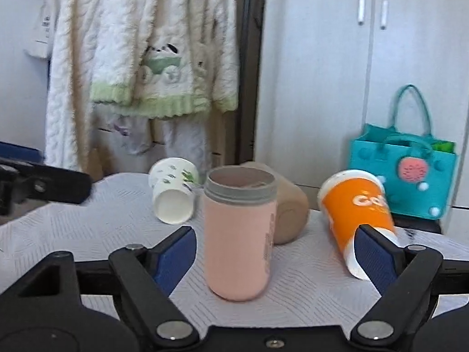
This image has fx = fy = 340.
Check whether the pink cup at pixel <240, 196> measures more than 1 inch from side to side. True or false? True
